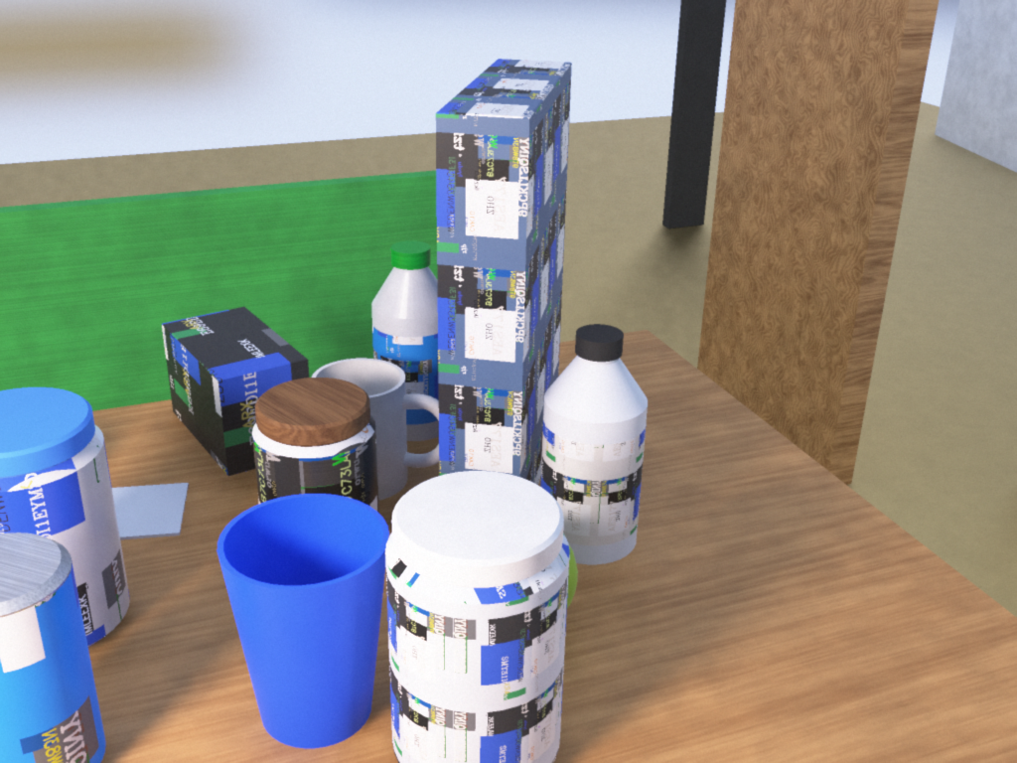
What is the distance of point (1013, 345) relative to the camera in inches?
123.87

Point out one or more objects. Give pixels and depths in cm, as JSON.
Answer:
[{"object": "jar", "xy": [316, 441], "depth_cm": 67.8}, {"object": "box", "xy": [225, 379], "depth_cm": 78.3}]

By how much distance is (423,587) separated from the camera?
48.9cm

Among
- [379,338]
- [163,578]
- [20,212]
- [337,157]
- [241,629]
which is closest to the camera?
[241,629]

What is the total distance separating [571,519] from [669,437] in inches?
7.82

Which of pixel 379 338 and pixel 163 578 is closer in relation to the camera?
pixel 163 578

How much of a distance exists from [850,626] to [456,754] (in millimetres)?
279

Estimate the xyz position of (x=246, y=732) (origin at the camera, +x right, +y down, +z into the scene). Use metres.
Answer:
(-0.139, 0.186, 0.580)

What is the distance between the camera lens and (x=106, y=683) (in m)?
0.613

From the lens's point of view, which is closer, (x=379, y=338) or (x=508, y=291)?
(x=508, y=291)

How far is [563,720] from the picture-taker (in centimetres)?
59.3

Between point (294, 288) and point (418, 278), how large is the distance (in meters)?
0.409

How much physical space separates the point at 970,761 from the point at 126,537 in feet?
1.757

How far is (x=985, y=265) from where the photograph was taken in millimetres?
3761

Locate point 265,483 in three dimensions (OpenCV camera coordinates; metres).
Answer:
(-0.156, 0.065, 0.700)

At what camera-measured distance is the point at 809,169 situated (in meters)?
2.293

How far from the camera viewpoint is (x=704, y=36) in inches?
149.08

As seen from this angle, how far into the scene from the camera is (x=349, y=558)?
592 mm
